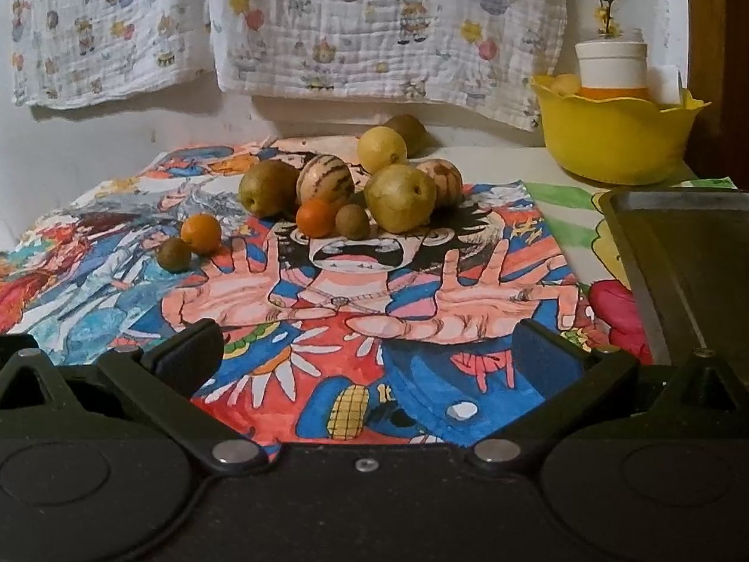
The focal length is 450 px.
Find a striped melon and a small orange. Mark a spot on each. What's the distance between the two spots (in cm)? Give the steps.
Striped melon: pixel (324, 177), depth ≈ 38.2 cm
Small orange: pixel (201, 233), depth ≈ 33.4 cm
Gap across the image ≈ 10.5 cm
Depth gap = 38.2 − 33.4 = 4.8 cm
Total distance = √(gap across the image² + depth gap²) = √(10.5² + 4.8²) = 11.5 cm
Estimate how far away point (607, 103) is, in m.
0.358
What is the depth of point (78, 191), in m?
0.751
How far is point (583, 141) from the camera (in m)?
0.406
